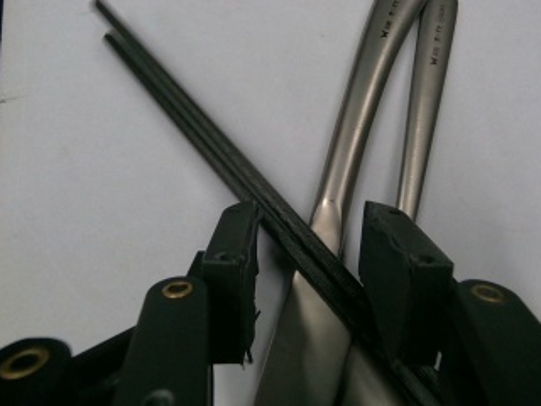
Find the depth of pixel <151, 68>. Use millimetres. around 129 mm
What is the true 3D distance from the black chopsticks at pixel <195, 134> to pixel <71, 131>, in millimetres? around 41 mm
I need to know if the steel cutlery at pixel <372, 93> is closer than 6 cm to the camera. no
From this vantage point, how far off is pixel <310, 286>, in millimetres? around 101 mm
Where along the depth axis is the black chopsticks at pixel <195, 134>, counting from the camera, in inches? around 4.8 in
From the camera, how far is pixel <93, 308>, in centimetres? around 10.4 cm
